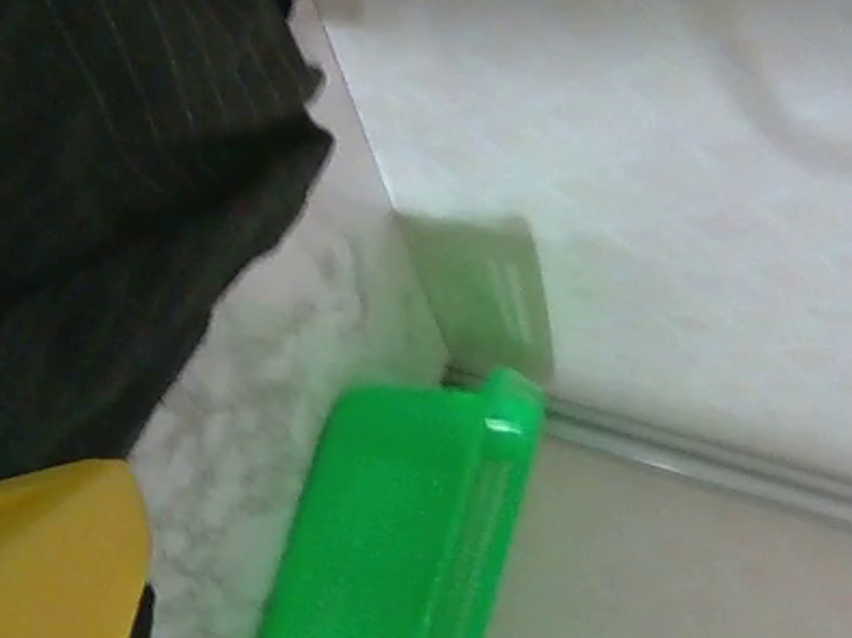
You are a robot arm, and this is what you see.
Input: What's the image-vertical offset of the bright green plastic basket at (374, 621) from the gripper's line in the wrist camera in centimeters?
Output: Down: 31.7 centimeters.
Input: By how much, and which way, is the bright green plastic basket at (374, 621) off to the side of the gripper in centimeters?
Output: Left: 7.5 centimeters.
Input: How much farther forward along the tool axis is the bright green plastic basket at (374, 621) than the fingertips in centimeters?
Output: 21.7 centimeters.
Input: From the tips of the fingers, how far forward along the approach axis is the dark cloth at (67, 82) in centimeters?
Output: 14.7 centimeters.
Input: is the dark cloth at (67, 82) more right than the gripper fingers
Output: No.
